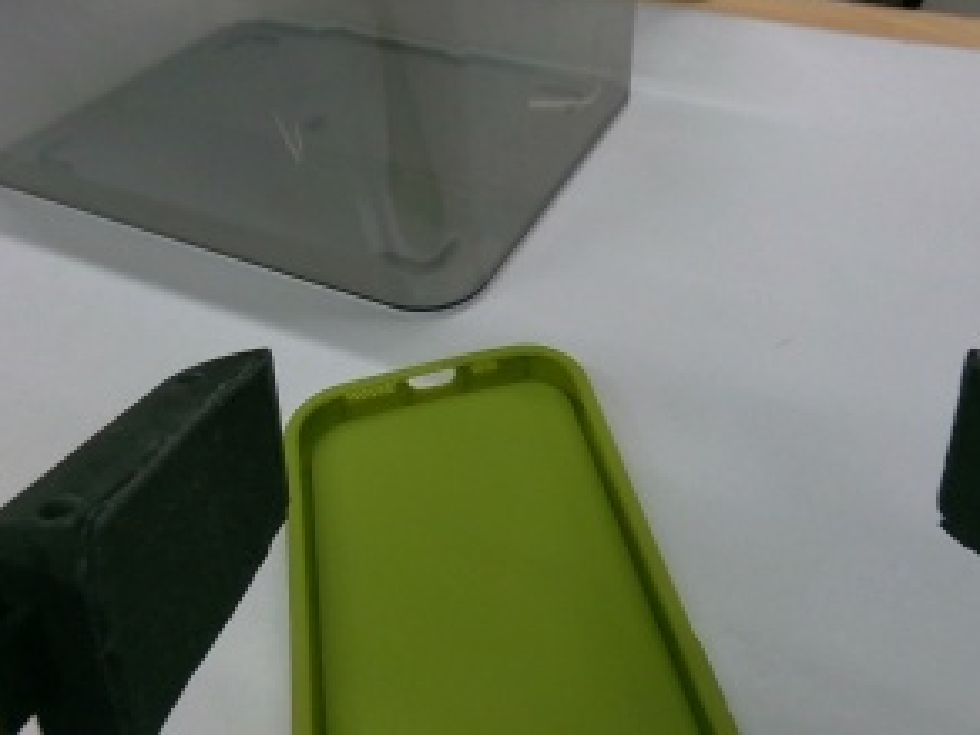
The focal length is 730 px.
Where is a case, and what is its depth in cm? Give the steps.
Location: (491, 568)
Opposite edges: (288, 548), (651, 539)
Size in the image = √((651 − 288)² + (548 − 539)²) = 363 px
True size ≈ 7.9 cm
Depth = focal length × true size / size in the image = 730 × 7.9 / 363 = 15.9 cm
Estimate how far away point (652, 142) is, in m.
0.287
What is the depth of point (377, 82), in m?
0.167
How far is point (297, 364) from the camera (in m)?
0.208
